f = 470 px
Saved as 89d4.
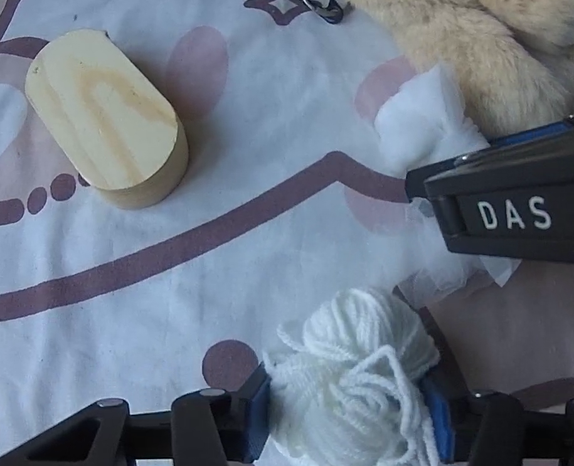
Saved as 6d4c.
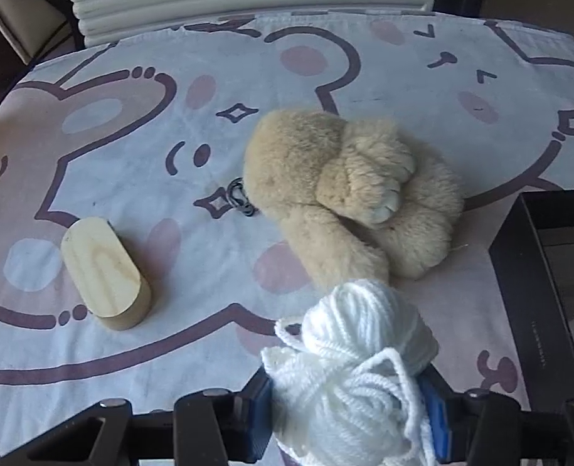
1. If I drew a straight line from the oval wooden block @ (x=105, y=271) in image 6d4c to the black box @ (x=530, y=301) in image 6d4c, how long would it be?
About 280 millimeters
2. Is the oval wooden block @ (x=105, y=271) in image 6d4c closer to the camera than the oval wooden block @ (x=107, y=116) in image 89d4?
No
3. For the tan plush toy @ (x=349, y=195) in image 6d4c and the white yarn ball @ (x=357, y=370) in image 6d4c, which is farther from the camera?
The tan plush toy
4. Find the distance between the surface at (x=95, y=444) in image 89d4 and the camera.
About 79 millimeters
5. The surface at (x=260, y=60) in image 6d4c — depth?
About 453 millimeters
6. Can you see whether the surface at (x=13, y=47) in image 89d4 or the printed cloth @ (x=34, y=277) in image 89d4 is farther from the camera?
The surface at (x=13, y=47) in image 89d4
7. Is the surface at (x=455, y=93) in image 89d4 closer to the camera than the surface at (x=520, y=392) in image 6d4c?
Yes
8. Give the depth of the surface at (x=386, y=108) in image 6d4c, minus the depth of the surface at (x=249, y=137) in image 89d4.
213 millimeters
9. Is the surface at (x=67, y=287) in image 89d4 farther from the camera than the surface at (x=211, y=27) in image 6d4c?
No
